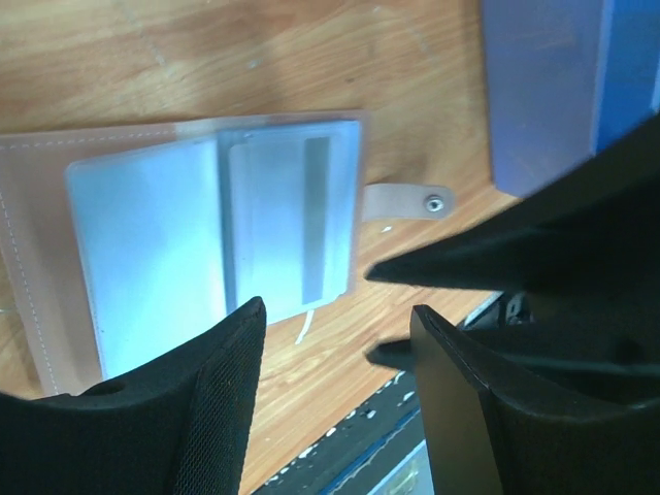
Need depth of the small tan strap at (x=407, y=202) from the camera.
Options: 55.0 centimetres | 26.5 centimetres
26.5 centimetres

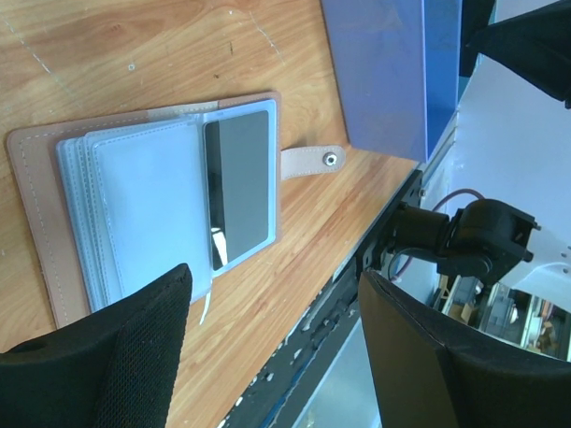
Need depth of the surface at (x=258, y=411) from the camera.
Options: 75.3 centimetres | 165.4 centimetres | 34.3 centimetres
34.3 centimetres

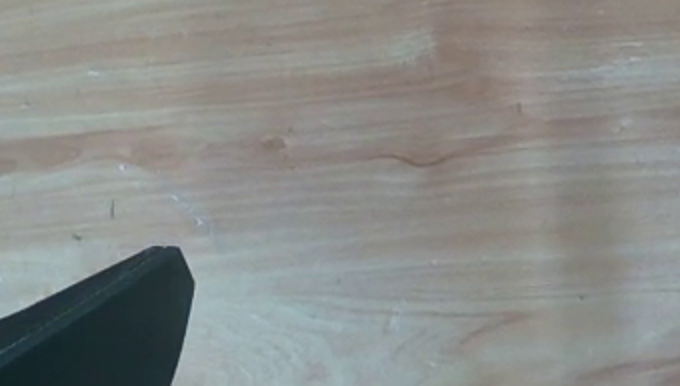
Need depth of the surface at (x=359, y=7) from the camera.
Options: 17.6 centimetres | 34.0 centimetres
34.0 centimetres

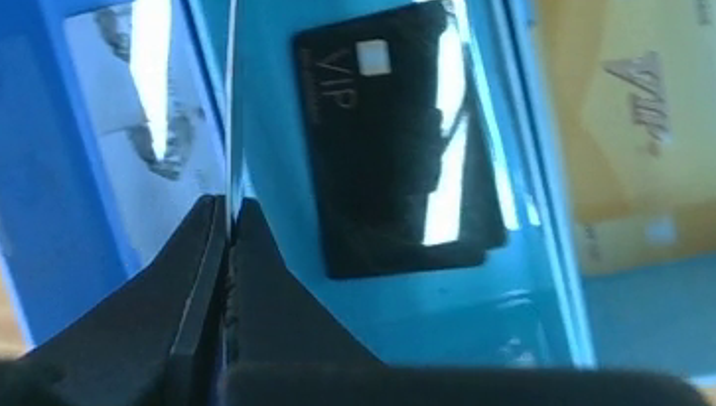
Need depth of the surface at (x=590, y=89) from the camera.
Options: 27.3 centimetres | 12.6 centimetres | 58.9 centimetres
27.3 centimetres

